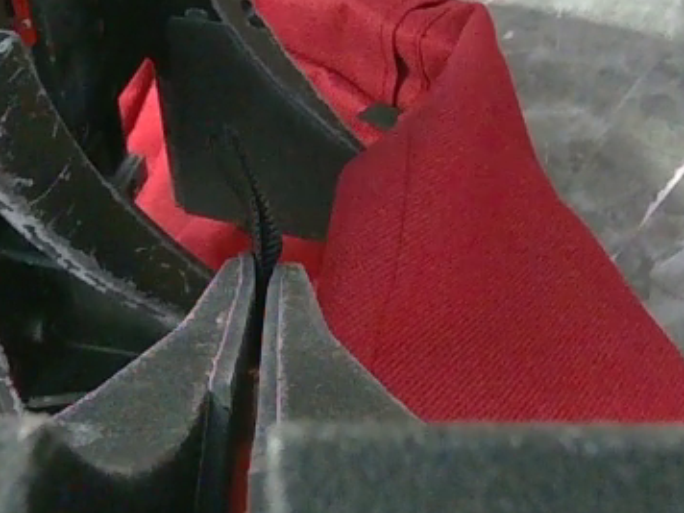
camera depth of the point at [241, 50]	196 millimetres
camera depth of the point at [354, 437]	34 millimetres
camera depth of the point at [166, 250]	161 millimetres
